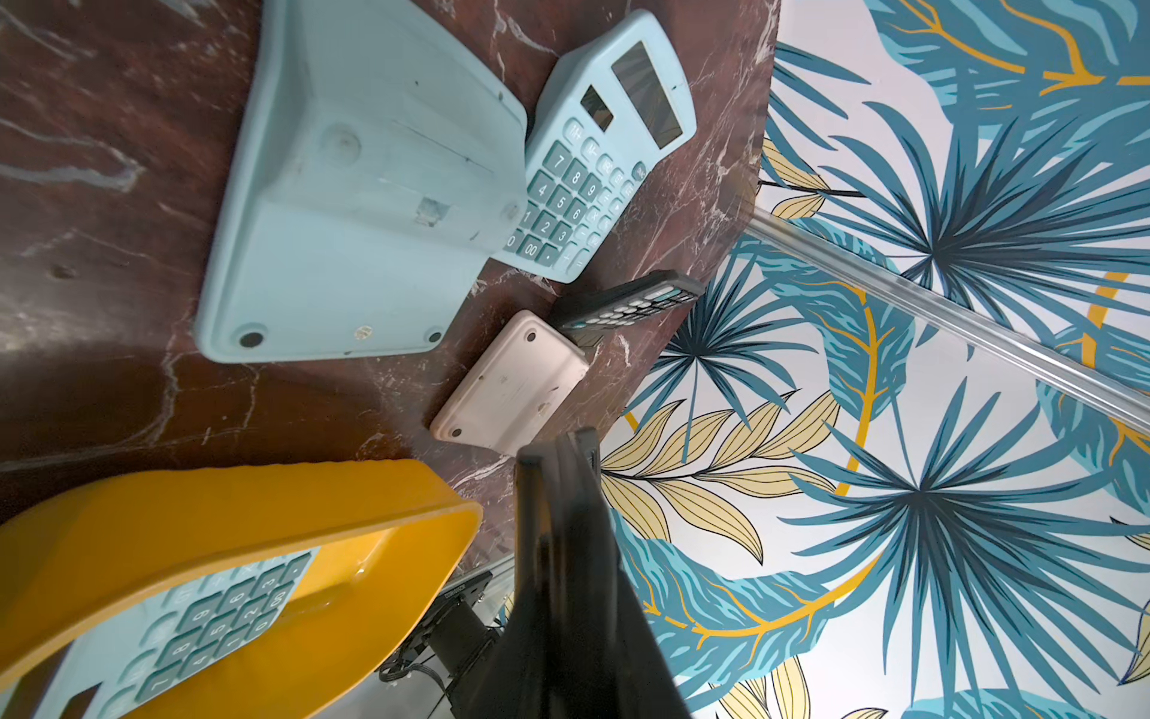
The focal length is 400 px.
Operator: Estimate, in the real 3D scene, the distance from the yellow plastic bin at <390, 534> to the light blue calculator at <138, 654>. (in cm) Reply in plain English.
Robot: The distance from the yellow plastic bin at <390, 534> to the light blue calculator at <138, 654> is 15.5 centimeters.
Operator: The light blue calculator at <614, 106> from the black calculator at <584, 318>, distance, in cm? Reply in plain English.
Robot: The light blue calculator at <614, 106> and the black calculator at <584, 318> sit about 15.3 centimeters from each other.
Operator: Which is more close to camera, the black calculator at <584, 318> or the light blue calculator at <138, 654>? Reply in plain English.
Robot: Of the black calculator at <584, 318> and the light blue calculator at <138, 654>, the one in front from the camera's view is the light blue calculator.
